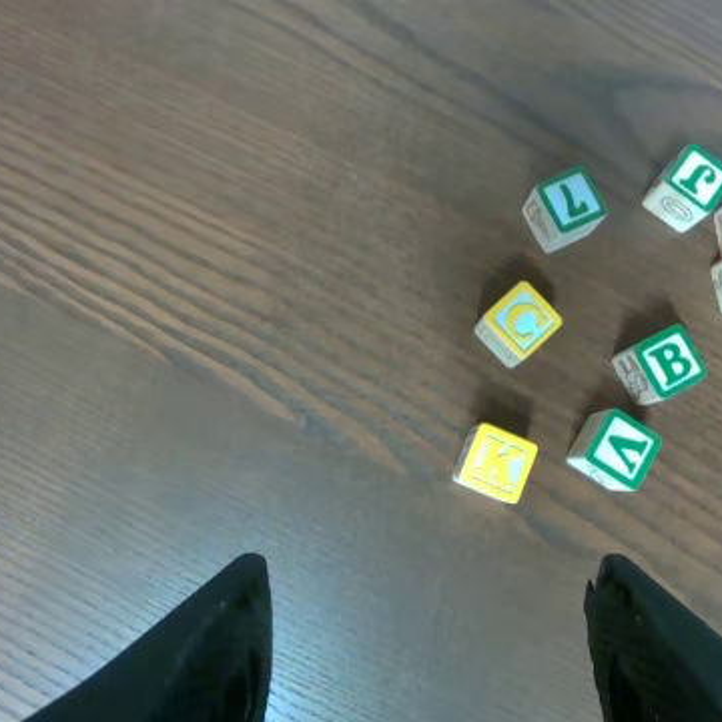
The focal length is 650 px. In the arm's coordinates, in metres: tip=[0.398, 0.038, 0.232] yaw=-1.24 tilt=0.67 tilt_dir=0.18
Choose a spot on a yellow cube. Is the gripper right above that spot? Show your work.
Yellow cube: at (498, 454)
Spot straight below the gripper: (370, 523)
Error right in the image ≈ 0.059 m
Error up in the image ≈ 0.034 m
Image right, in the arm's axes = (cos(yaw), sin(yaw)) = (cos(-1.24), sin(-1.24)) = (0.325, -0.946)
Image up, in the arm's axes = (-sin(yaw), cos(yaw)) = (0.946, 0.325)
Move = error right × image right + error up × image up = 0.059 × (0.325, -0.946) + 0.034 × (0.946, 0.325) = (0.051, -0.045) m
New position = tip + move = (0.398, 0.038) + (0.051, -0.045) = (0.449, -0.007) m
Length of the move = √(0.051² + (-0.045)²) = 0.068 m
Lined up (within 0.02 m)? 0.068 ≥ 0.02, so no
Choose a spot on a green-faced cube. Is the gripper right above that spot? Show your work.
Green-faced cube: at (566, 211)
Spot straight below the gripper: (370, 523)
Error right in the image ≈ 0.096 m
Error up in the image ≈ 0.156 m
Image right, in the arm's axes = (cos(yaw), sin(yaw)) = (cos(-1.24), sin(-1.24)) = (0.325, -0.946)
Image up, in the arm's axes = (-sin(yaw), cos(yaw)) = (0.946, 0.325)
Move = error right × image right + error up × image up = 0.096 × (0.325, -0.946) + 0.156 × (0.946, 0.325) = (0.179, -0.040) m
New position = tip + move = (0.398, 0.038) + (0.179, -0.040) = (0.577, -0.002) m
Length of the move = √(0.179² + (-0.040)²) = 0.183 m
Lined up (within 0.02 m)? 0.183 ≥ 0.02, so no
